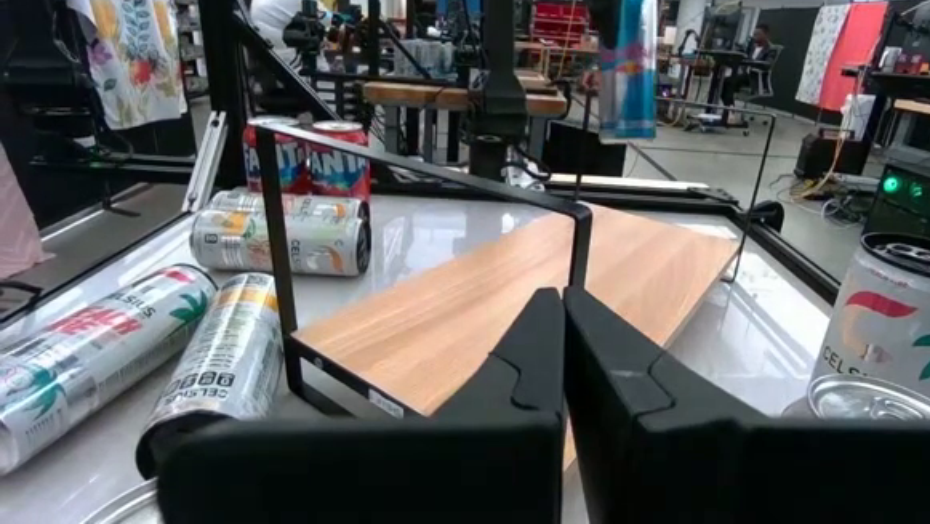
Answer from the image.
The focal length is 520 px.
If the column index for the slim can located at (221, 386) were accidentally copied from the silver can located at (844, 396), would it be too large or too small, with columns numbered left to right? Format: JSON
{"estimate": "too large"}

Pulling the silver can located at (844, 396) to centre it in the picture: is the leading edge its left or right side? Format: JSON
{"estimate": "left"}

